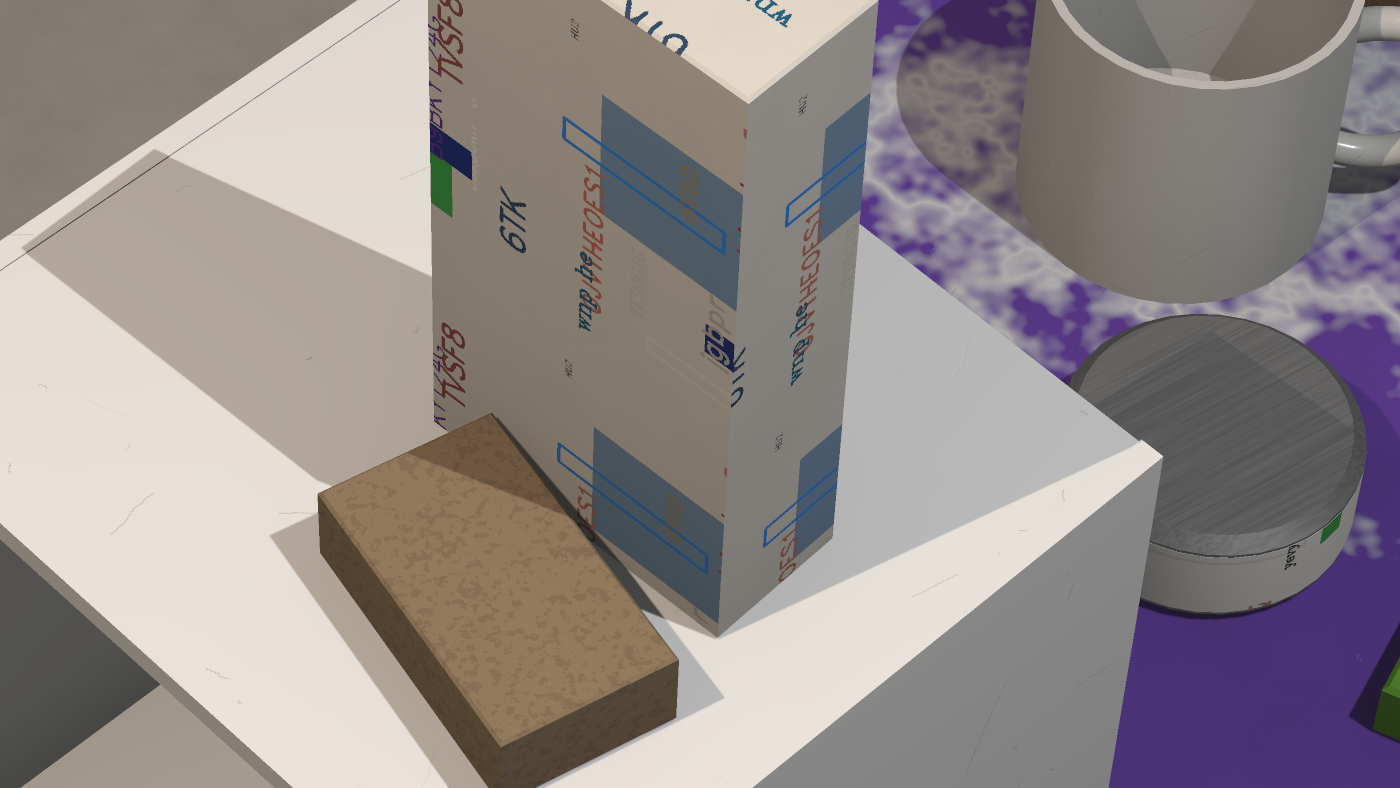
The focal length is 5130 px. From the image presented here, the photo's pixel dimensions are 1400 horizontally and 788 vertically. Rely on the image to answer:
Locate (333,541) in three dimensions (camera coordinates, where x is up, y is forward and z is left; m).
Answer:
(-0.033, 1.146, 0.082)

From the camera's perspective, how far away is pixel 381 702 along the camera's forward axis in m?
1.134

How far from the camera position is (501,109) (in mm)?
1077

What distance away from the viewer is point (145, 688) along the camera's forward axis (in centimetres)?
137.8

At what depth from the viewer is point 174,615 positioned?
3.765 feet

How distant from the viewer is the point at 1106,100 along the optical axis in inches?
56.37

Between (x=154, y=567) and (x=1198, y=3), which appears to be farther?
(x=1198, y=3)

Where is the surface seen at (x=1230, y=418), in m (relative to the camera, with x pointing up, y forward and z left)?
(-0.007, 1.416, -0.146)

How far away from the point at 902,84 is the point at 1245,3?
0.347ft

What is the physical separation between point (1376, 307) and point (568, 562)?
0.427m

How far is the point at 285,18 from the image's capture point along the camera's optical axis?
272.3 centimetres

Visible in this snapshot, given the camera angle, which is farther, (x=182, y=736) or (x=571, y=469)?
(x=182, y=736)

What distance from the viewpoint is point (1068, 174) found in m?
1.467

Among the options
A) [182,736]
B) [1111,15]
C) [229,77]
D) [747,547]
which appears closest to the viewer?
[747,547]

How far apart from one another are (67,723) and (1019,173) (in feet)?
1.100

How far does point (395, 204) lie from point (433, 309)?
79 millimetres

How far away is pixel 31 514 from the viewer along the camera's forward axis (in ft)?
3.818
